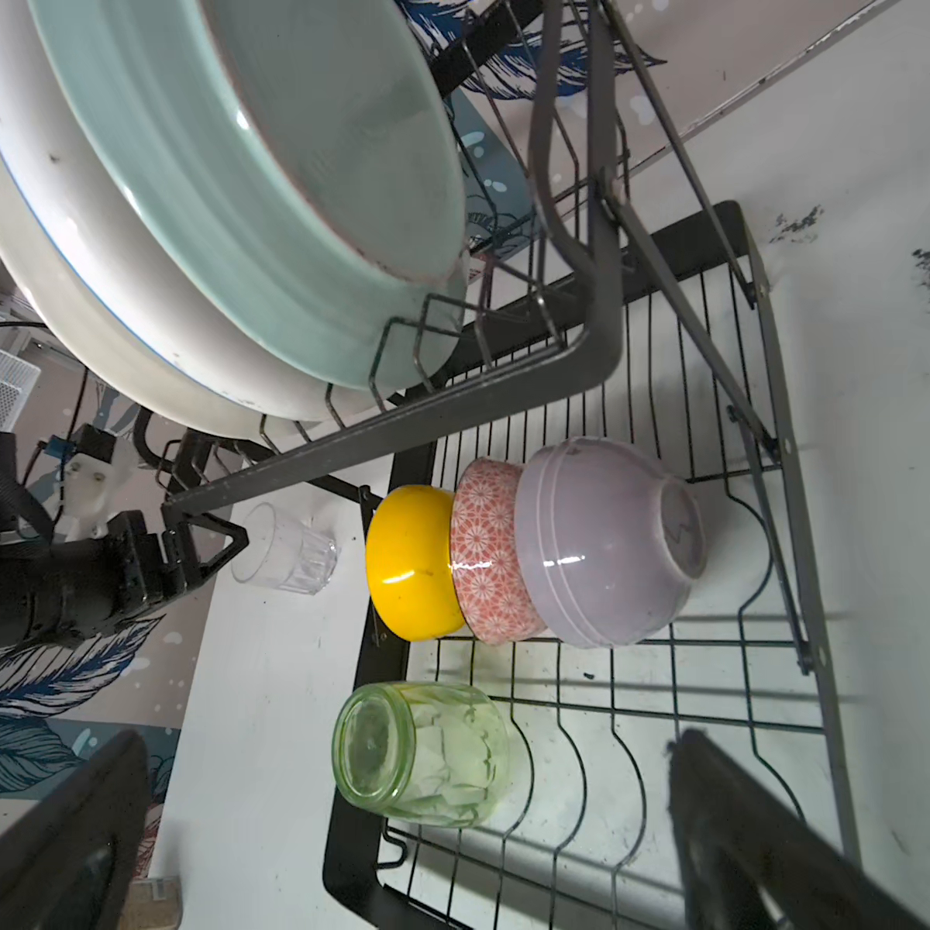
Along the camera's depth axis, the pale-green tumbler relative to the mint plate at (x=280, y=161) is farther.
compared to the lilac bowl at (x=602, y=539), the pale-green tumbler is more to the left in this shot.
To be in the horizontal centre of the wrist-camera image, the mint plate at (x=280, y=161) would need to be nudged to the right.
Moving the mint plate at (x=280, y=161) over to the pink-patterned bowl at (x=490, y=547) requires a horizontal shift in the frame to the right.
Judged by distance to the camera, the mint plate at (x=280, y=161) versus the pink-patterned bowl at (x=490, y=547) is closer.
Pushing the lilac bowl at (x=602, y=539) to the mint plate at (x=280, y=161) moves it, in depth from the camera, closer
